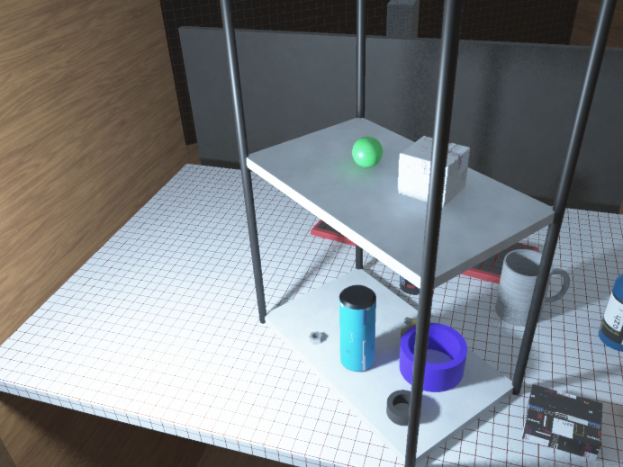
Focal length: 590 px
Roughly how far is the box at pixel [564, 422] from the ball at pixel [367, 151] in the actual scene in centimetres? -> approximately 44.7 centimeters
Range to the box at pixel [564, 422] in centimetres? -> approximately 77.7 centimeters
What's the 3D distance the mug at pixel [522, 286] to the spot at [252, 248] in centimetres? -> approximately 43.4 centimeters
Need the closer of the spot at [363, 212] and the spot at [579, 79] to the camera. -> the spot at [363, 212]
The ball at pixel [367, 151] nearer to the lens than the spot at [495, 318]? (Y/N) -> Y
